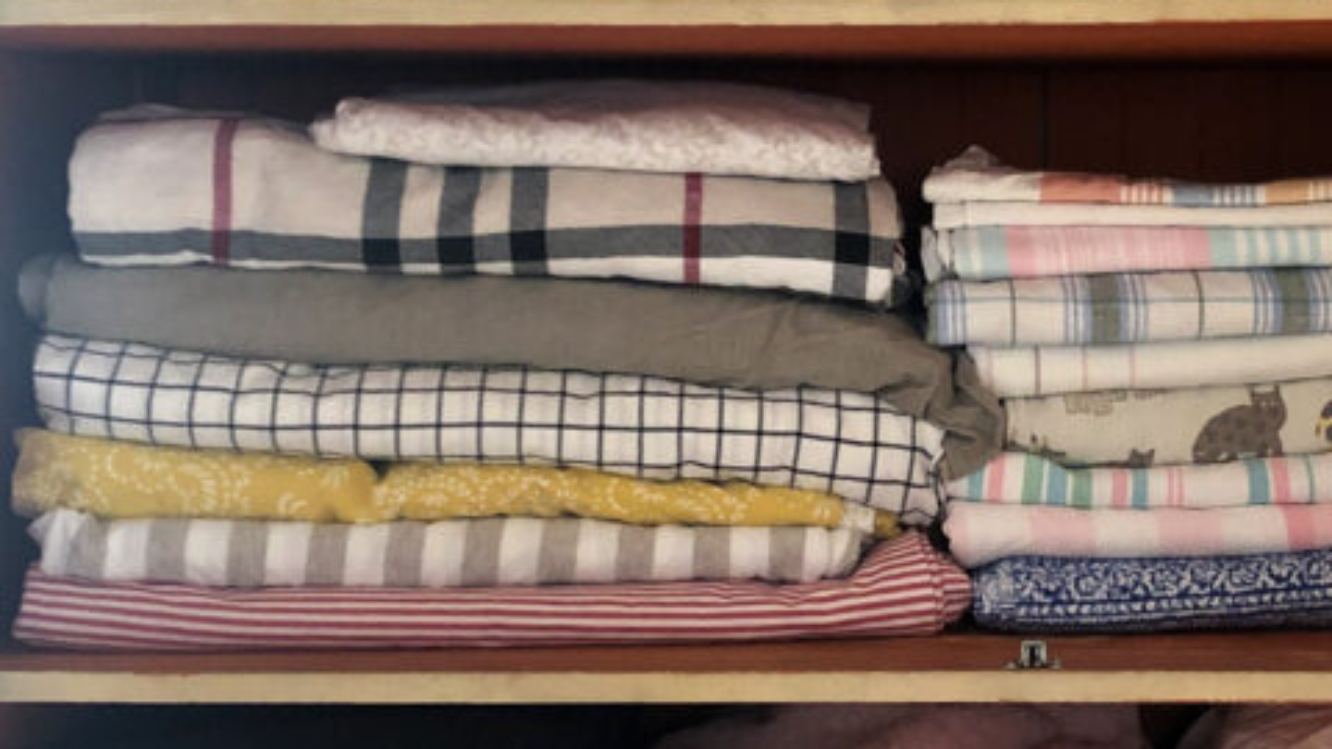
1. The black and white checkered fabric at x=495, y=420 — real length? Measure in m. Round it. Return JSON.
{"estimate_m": 0.4}
